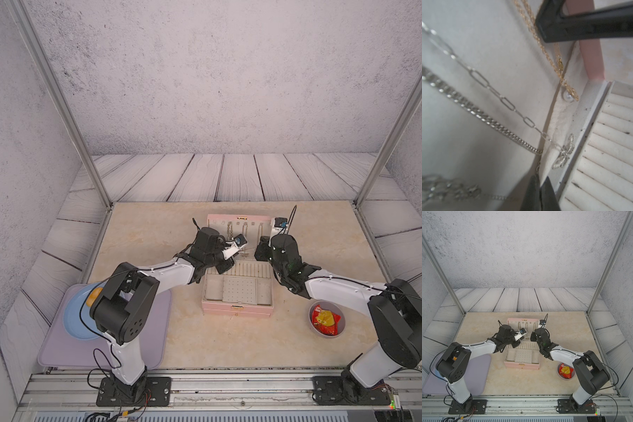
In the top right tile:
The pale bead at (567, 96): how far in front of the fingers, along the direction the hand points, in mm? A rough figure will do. Around 49 mm
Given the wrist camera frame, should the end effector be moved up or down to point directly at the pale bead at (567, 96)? Up
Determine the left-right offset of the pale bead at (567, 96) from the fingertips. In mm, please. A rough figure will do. Right: 32 mm
